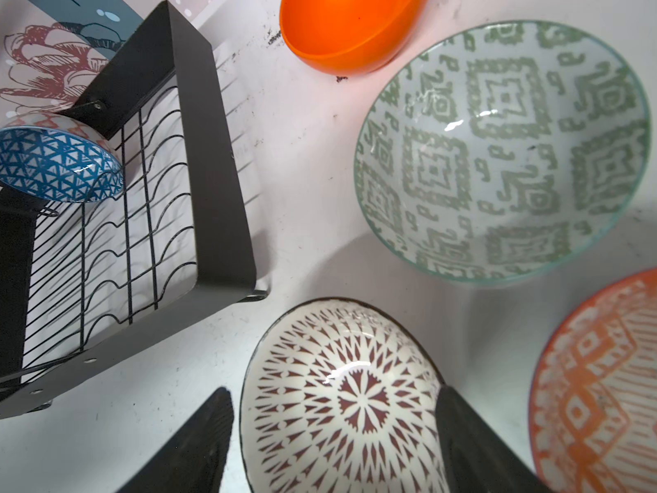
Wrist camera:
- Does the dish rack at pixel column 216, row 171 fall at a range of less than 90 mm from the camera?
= nope
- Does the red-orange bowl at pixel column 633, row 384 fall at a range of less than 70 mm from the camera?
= nope
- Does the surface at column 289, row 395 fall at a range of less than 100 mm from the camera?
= nope
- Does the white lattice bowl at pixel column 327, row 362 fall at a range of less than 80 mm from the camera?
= nope
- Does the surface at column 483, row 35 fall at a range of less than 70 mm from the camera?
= nope
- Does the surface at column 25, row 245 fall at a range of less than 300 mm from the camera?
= nope
